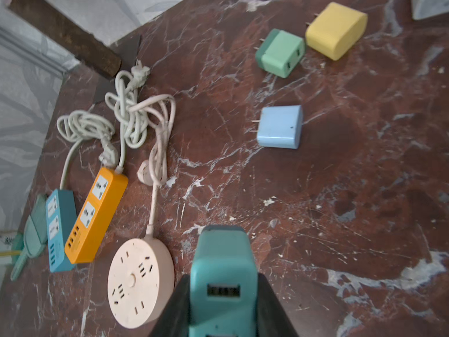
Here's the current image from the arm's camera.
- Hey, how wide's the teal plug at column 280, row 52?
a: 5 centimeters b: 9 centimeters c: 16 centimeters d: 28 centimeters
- a
